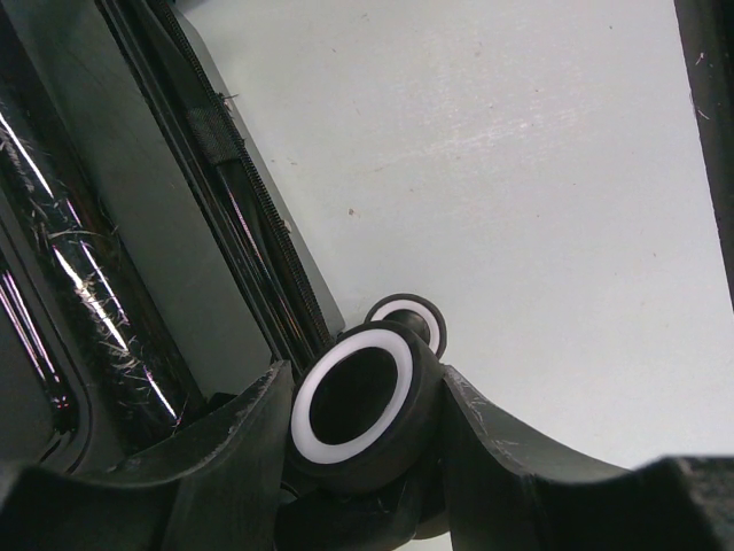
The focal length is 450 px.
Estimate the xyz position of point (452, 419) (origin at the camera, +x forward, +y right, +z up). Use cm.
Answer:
(10.9, 1.8, -3.3)

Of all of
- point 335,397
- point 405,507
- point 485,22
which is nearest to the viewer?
point 405,507

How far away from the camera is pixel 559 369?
0.323 m

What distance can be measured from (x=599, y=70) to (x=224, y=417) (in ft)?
1.100

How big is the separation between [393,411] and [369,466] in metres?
0.015

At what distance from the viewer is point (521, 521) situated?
0.065m

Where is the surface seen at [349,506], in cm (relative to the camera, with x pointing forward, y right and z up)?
(11.8, -0.8, -5.9)

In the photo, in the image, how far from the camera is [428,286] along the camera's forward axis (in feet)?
1.064

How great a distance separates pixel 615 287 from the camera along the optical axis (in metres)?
0.315

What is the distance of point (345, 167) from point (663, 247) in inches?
9.09

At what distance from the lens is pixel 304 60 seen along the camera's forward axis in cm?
31.8

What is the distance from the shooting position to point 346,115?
31.9 centimetres

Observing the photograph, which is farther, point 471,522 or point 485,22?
point 485,22

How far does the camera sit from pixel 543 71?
1.006 feet

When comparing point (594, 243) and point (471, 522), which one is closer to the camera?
point (471, 522)

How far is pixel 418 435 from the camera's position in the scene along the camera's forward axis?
0.120m

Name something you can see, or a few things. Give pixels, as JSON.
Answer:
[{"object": "white ring", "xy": [358, 400]}]

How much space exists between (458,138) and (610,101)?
10.6 centimetres
